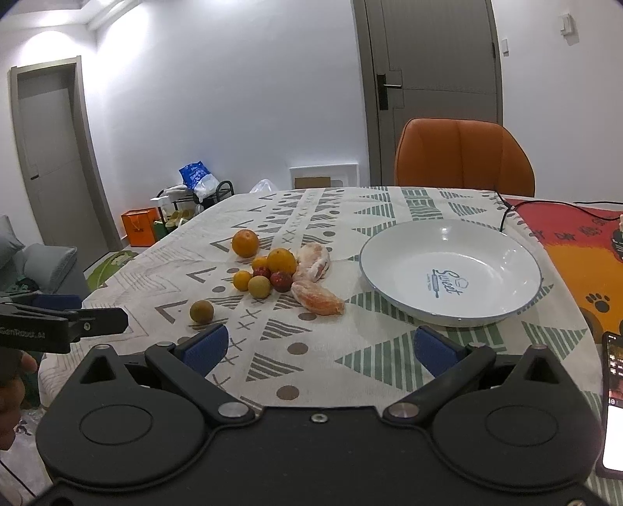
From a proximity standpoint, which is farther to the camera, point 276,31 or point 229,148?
point 229,148

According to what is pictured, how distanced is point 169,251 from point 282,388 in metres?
0.365

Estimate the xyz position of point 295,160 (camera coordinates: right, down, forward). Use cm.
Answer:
(-16.1, -64.3, 187.4)

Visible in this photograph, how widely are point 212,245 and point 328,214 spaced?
0.213 m

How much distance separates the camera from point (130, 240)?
2.375 metres

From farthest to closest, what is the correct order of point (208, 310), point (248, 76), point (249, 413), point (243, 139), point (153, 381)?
point (243, 139) > point (248, 76) > point (208, 310) > point (153, 381) > point (249, 413)

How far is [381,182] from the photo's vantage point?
1.816 m

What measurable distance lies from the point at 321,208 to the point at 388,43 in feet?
4.914

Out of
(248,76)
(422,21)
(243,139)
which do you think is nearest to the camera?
(422,21)

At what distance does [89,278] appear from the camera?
1.919m

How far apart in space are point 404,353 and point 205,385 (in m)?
0.206

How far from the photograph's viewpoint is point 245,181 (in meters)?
2.018

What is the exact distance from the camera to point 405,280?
0.323 meters

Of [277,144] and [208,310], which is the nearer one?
[208,310]

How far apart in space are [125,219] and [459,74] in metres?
2.923

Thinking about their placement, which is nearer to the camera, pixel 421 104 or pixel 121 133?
pixel 421 104

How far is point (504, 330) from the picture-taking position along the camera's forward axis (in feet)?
0.776

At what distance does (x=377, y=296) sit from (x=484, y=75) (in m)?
1.796

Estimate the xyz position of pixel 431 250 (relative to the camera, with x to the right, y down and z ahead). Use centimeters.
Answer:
(14.7, -0.9, 36.3)

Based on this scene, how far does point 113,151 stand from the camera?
6.908ft

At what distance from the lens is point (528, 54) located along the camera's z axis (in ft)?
2.868

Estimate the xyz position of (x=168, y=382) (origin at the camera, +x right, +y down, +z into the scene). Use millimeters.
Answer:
(-42, 34, 67)

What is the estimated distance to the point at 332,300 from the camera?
0.961 feet
